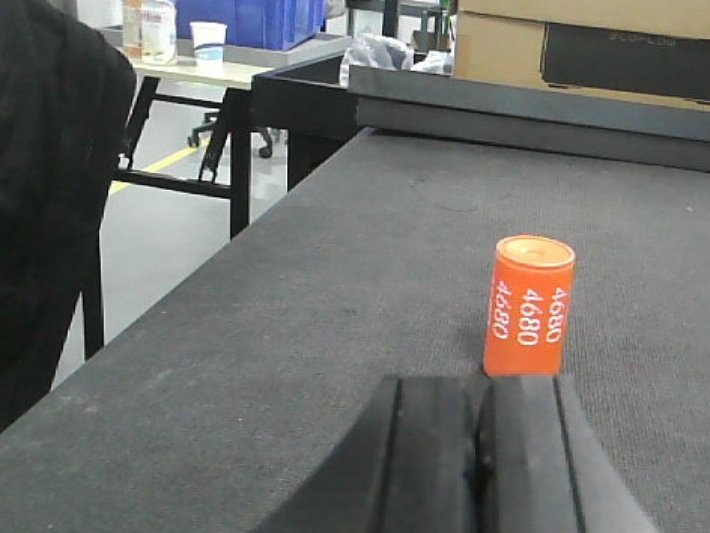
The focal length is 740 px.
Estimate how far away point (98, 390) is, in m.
0.404
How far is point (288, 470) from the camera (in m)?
0.351
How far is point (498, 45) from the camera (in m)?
0.941
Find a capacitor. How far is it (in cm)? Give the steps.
Location: (527, 307)
Endpoints: (490, 303), (568, 311)
Size in the image = sqrt((568 - 490)**2 + (311 - 303)**2) = 78 px
Real size ~ 4.4 cm
Depth = focal length * real size / size in the image = 740 * 4.4 / 78 = 41.7 cm
